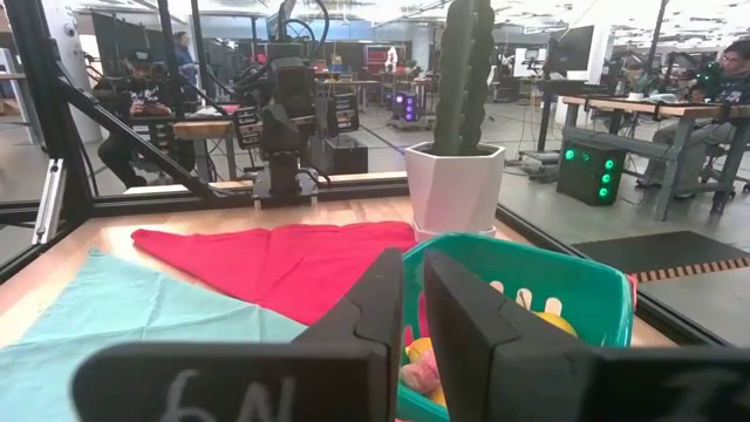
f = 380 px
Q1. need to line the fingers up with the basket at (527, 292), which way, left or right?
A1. Right

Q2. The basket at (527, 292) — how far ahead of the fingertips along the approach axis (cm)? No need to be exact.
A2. 22 cm

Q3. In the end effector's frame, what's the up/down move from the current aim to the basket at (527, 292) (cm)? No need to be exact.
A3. Down by 15 cm

